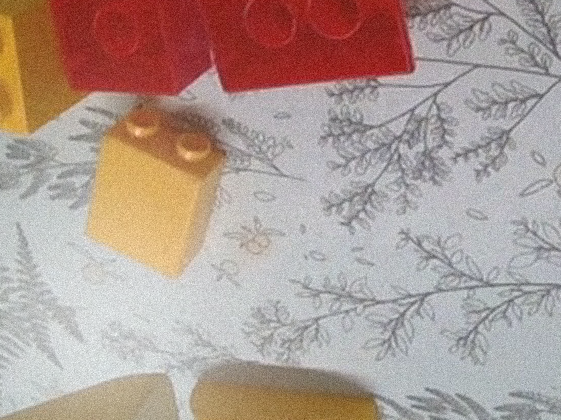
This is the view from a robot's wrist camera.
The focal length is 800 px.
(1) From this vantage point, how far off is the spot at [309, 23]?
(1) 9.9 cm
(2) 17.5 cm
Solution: 2
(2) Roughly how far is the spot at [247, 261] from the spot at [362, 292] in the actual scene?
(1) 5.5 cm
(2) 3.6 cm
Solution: 2
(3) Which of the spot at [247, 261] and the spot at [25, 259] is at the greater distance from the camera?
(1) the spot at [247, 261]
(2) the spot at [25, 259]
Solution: 2
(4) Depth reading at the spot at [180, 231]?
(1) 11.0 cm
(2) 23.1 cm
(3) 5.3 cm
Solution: 2
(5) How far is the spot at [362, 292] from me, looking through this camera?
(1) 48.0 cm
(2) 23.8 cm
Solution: 2
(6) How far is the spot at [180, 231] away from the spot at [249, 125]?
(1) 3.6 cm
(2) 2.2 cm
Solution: 1
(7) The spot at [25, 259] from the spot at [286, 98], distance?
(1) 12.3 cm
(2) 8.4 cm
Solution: 1
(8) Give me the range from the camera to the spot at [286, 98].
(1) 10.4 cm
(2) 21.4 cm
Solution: 2
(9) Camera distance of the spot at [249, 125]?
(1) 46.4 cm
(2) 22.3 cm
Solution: 2
